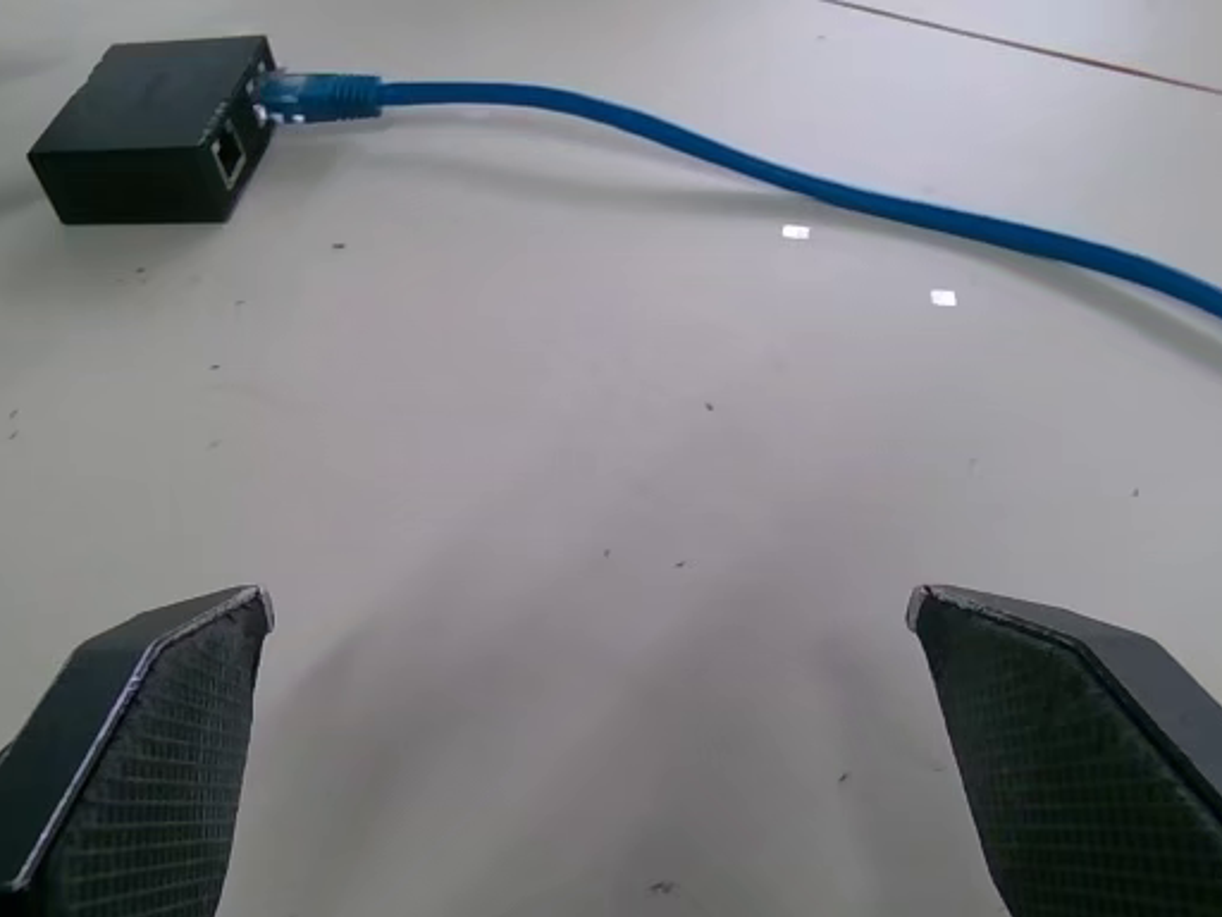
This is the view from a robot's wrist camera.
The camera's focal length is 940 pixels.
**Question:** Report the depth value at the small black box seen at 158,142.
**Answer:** 8.3 inches

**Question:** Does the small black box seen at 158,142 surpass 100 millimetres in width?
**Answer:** no

